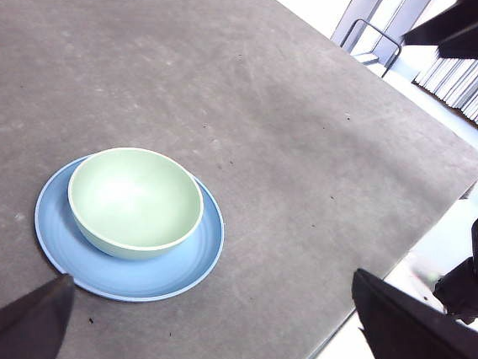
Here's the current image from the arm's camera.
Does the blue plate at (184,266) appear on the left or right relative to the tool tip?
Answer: left
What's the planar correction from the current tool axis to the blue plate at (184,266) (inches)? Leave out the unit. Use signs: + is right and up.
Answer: -1.3, -6.0
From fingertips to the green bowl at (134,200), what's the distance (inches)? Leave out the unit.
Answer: 13.4
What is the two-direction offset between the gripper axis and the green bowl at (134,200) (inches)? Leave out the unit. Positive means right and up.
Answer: -3.8, -3.9
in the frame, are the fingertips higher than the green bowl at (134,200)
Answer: no
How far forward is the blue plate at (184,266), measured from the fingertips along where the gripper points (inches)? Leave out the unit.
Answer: 10.0
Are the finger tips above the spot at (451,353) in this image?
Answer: yes
